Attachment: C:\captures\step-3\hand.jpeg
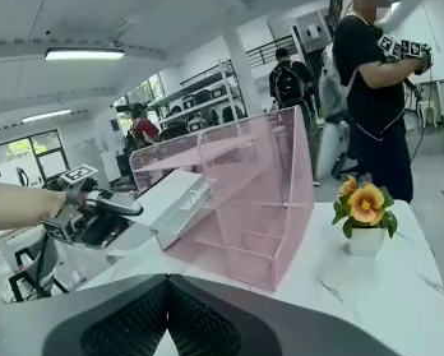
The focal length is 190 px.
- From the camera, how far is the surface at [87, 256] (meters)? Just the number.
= 2.121
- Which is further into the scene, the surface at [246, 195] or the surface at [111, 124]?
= surface at [111, 124]
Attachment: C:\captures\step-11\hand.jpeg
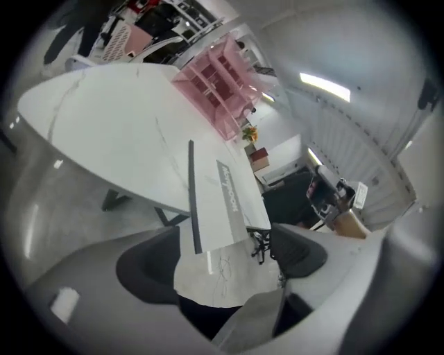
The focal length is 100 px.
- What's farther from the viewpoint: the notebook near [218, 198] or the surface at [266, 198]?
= surface at [266, 198]
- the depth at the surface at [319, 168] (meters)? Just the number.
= 0.210
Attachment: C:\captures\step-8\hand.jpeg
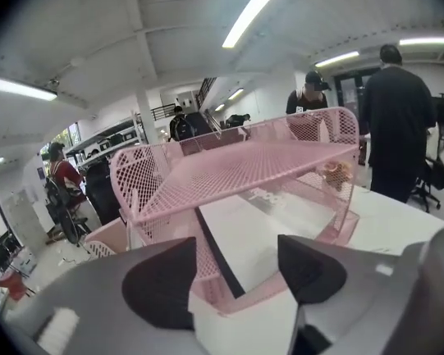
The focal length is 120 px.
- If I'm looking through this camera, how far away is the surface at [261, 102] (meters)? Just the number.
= 3.800
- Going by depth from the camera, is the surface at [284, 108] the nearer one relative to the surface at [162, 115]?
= yes
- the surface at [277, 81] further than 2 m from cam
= yes
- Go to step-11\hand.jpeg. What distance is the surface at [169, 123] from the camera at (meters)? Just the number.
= 0.176
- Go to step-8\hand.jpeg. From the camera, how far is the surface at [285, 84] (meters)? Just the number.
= 2.727
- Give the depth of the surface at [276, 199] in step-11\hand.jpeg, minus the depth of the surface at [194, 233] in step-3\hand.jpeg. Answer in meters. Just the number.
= 0.619
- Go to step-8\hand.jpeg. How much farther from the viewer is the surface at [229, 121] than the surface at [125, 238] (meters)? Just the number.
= 3.133
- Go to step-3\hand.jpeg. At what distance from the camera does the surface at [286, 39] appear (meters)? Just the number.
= 7.456
